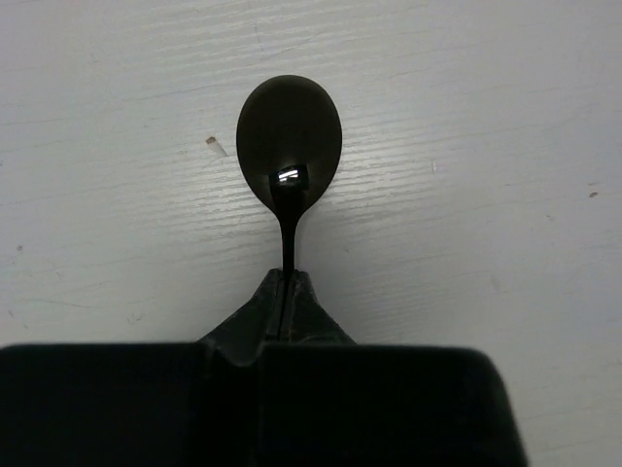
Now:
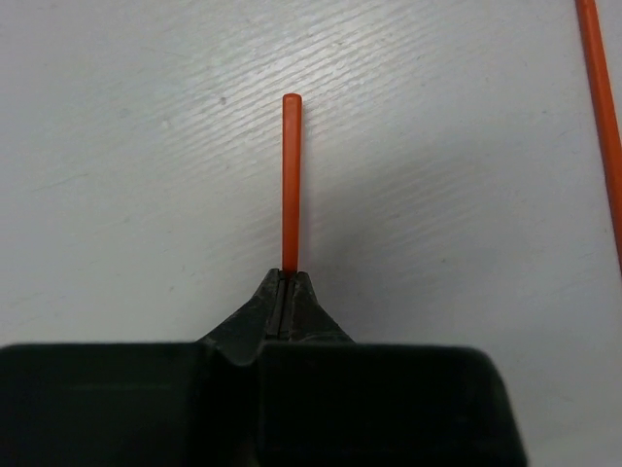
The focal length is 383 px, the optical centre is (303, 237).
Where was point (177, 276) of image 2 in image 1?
out of view
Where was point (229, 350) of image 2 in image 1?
on the gripper
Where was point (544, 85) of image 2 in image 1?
out of view
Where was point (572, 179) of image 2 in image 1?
out of view
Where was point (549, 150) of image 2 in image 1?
out of view
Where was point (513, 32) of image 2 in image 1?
out of view
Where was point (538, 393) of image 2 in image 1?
out of view
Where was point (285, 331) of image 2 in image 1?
on the gripper
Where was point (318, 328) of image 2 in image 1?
on the gripper
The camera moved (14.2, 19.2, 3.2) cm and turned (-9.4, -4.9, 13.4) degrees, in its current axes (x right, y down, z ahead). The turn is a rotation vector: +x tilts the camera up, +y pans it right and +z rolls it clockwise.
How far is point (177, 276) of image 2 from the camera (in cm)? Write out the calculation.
Match in image 1: out of view, so can't triangulate
Depth ~ 16.4 cm
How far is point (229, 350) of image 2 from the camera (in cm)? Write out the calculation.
Match in image 1: it moves with the camera, so can't triangulate
Depth ~ 7.3 cm
